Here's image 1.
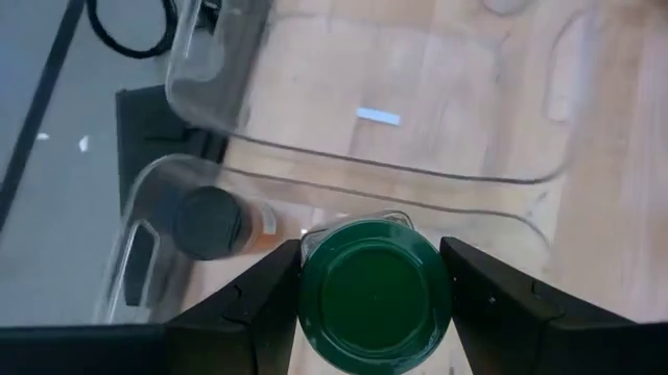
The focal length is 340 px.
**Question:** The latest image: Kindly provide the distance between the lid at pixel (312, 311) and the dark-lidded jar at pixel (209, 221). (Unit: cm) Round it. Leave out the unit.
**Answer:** 13

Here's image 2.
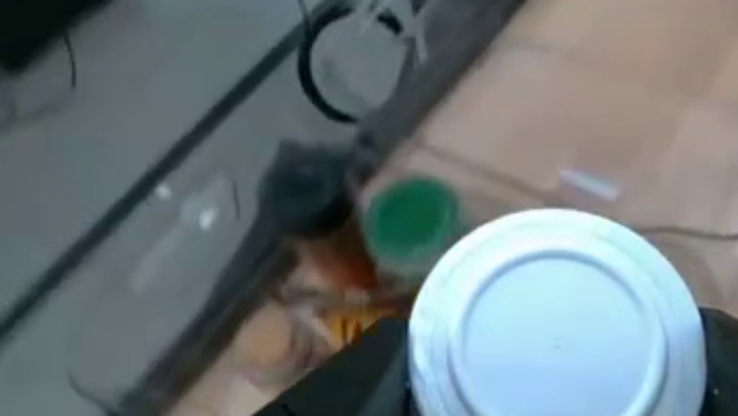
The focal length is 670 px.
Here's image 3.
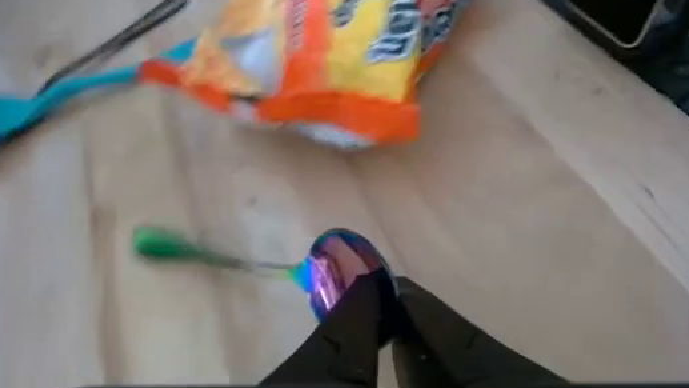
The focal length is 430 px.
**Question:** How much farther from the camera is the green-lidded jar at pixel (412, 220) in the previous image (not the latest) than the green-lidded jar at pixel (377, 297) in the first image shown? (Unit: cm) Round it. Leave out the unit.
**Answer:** 20

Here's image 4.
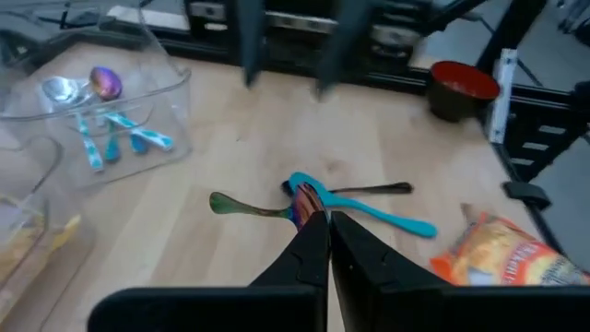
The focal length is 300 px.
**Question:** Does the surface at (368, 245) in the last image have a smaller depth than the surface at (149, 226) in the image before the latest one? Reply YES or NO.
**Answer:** YES.

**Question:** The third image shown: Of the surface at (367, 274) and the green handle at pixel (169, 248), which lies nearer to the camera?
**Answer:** surface at (367, 274)

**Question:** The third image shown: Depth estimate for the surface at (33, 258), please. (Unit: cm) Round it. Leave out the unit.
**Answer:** 17

